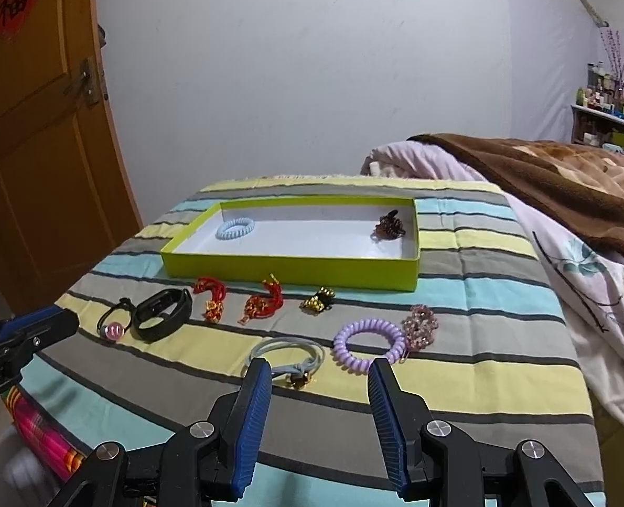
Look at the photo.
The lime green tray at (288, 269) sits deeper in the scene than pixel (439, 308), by 1.7 inches.
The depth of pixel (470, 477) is 2.0 inches.
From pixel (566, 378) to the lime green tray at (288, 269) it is 10.1 inches.
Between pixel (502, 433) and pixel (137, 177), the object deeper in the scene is pixel (137, 177).
